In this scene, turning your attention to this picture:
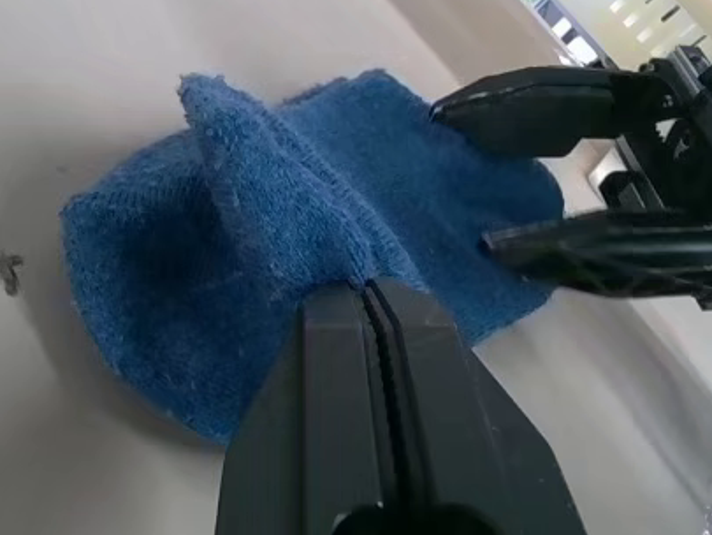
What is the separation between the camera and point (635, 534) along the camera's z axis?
0.209 metres

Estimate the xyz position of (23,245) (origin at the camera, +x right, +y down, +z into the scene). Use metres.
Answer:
(-0.060, -0.004, 0.121)

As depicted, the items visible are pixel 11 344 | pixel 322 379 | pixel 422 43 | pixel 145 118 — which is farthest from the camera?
pixel 422 43

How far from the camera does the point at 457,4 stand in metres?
0.460

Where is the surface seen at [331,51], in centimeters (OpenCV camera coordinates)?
(-1.0, -8.4, 26.8)

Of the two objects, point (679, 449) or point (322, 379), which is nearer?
point (322, 379)

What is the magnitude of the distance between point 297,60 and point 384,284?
17.1 centimetres

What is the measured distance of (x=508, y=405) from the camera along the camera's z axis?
0.071 metres

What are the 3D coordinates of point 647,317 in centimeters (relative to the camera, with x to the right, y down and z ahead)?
(13.2, 2.3, 32.9)

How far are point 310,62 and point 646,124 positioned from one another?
0.373ft

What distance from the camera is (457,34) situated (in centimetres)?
41.4

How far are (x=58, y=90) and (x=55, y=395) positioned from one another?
0.251 feet

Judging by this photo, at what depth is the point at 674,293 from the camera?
197 millimetres

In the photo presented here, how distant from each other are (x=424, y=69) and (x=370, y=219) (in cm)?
23.2

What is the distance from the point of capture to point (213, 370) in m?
0.127

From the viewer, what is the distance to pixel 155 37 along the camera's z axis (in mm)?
191

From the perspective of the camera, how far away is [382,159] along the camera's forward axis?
0.662 ft

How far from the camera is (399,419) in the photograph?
0.223 feet

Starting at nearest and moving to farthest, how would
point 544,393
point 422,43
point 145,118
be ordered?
point 145,118
point 544,393
point 422,43

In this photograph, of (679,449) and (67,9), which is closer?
(67,9)

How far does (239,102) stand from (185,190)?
0.078 feet

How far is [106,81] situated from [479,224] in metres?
0.110

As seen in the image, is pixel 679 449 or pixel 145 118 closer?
pixel 145 118
